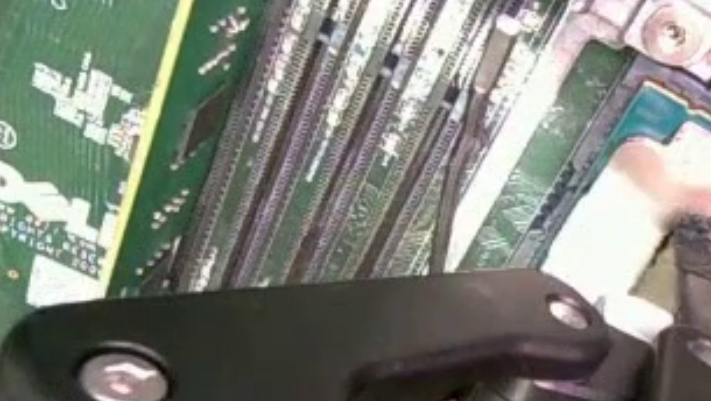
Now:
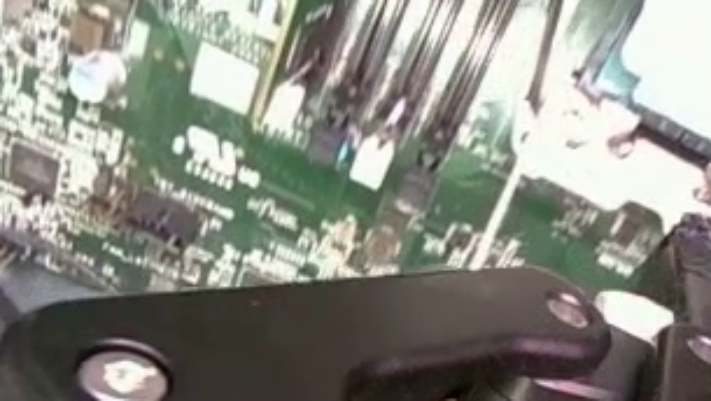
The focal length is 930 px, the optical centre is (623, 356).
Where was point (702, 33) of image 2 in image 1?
[619, 283]
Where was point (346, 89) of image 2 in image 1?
hidden
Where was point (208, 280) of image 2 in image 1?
out of view
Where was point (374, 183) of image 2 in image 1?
out of view
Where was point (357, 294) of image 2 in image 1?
on the gripper
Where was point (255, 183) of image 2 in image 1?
hidden
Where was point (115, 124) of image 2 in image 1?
out of view
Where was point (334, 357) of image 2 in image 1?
on the gripper
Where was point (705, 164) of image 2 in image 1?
out of view
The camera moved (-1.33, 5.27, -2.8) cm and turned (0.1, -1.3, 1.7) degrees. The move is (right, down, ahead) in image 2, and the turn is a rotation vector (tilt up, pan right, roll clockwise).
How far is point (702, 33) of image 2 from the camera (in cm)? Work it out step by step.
Match in image 1: (619, 283)
Lens distortion: small
With the camera's turn undone = (619, 283) rotated by (-0.1, 1.3, -1.7) degrees = (638, 284)
Parallax in y = 284 − 33 = 251 px
Pixels from centre = 284 − 356 = -72 px
Depth = (focal length × move down − pixels from centre × move ahead) / parallax = (930 × 5.27 − (-72) × (-2.8)) / 251 = (4901.1 − 201.6) / 251 = 4699.5 / 251 = 18.7 cm
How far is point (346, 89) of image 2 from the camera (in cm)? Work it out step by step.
Match in image 1: hidden, so can't triangulate
Depth ≈ 19.7 cm
